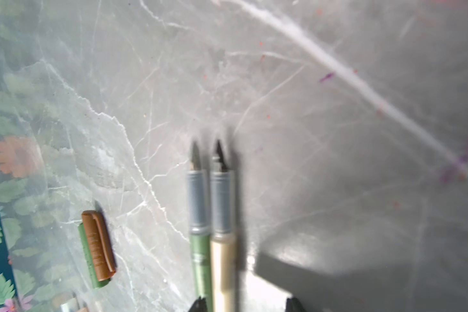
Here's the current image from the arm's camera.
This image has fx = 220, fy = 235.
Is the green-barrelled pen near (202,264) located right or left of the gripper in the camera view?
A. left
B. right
A
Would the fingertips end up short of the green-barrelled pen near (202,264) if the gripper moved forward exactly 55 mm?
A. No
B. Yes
A
